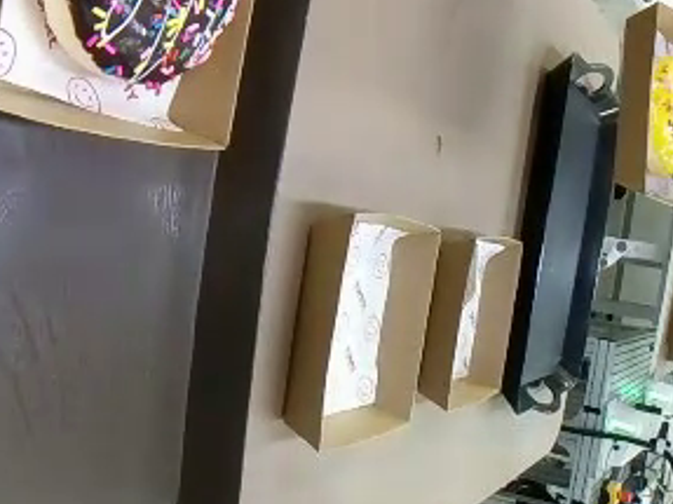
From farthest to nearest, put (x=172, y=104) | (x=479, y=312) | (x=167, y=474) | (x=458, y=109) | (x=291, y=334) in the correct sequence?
1. (x=479, y=312)
2. (x=458, y=109)
3. (x=291, y=334)
4. (x=167, y=474)
5. (x=172, y=104)

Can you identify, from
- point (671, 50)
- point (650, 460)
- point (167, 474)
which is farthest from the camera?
point (650, 460)

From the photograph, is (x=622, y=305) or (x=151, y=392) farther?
(x=622, y=305)

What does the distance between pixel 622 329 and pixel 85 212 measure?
2.61 meters

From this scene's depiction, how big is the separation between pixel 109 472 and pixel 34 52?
0.19 meters

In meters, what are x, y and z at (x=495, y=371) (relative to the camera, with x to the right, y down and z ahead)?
(0.151, 0.113, 0.792)

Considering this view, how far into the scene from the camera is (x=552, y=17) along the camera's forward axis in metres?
0.85

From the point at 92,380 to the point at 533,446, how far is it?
2.624ft

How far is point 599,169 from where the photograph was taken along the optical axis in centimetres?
105.9

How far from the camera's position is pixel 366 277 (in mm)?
579

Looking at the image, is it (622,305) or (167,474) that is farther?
(622,305)

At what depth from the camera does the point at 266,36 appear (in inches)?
16.38

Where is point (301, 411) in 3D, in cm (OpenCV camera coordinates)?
(-2.2, 9.5, 50.5)

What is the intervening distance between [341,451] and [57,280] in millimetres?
303

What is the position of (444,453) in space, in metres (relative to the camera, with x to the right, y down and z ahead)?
(0.097, 0.186, 0.763)

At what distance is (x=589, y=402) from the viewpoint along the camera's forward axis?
7.936ft

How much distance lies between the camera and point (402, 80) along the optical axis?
0.58 m

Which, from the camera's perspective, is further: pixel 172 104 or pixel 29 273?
pixel 172 104

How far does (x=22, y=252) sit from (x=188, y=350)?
0.12 m

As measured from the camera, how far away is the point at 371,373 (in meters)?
0.61

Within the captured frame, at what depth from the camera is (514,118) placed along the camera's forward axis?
2.607ft

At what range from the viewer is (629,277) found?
2.82 m

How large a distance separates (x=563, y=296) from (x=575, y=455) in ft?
5.12
